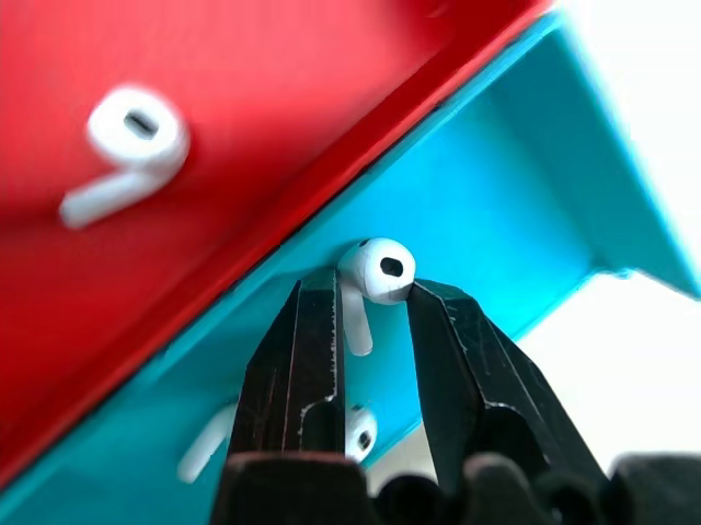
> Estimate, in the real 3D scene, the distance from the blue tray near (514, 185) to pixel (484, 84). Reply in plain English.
Just about 4.4 cm.
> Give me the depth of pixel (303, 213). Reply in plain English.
The depth is 8.2 cm.
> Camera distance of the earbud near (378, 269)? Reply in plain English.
About 9.4 cm from the camera.
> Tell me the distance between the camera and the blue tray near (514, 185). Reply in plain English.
11.7 cm.
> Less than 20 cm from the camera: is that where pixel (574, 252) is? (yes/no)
Yes
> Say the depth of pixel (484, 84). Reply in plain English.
It's about 8.0 cm away.
